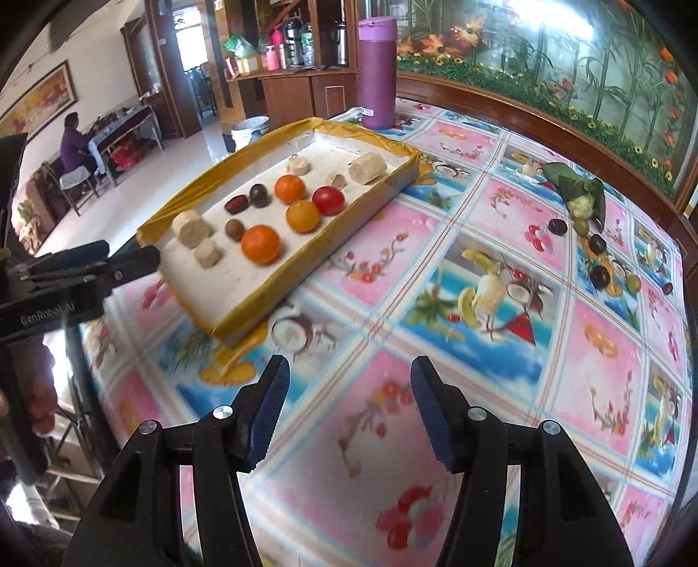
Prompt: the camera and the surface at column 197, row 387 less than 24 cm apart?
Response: yep

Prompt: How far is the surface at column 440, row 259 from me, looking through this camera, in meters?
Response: 0.233

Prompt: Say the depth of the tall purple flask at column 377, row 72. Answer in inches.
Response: 13.1

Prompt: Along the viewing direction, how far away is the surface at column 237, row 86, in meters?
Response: 1.444

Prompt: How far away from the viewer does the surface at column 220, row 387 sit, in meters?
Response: 0.170

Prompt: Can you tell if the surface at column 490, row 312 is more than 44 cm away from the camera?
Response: nope

